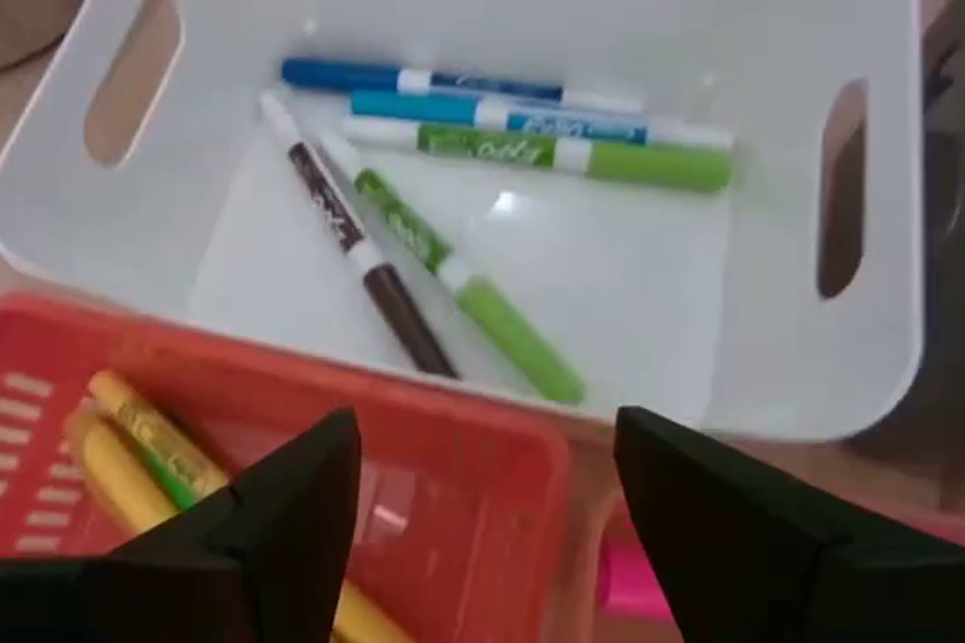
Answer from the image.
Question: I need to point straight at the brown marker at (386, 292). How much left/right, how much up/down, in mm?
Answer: left by 24, then up by 2

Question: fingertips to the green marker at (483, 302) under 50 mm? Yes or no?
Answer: No.

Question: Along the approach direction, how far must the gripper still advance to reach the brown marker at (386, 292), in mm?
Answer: 84

